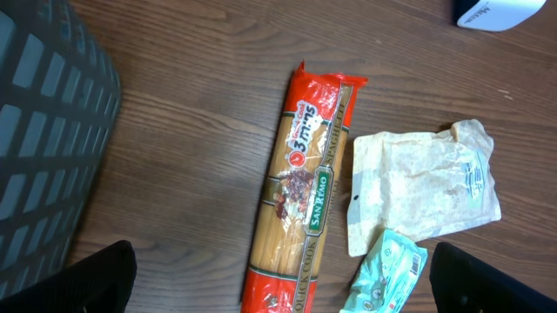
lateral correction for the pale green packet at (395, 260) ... right
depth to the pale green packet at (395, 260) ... 13.5 inches
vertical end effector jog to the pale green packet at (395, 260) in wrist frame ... down 7.6 inches
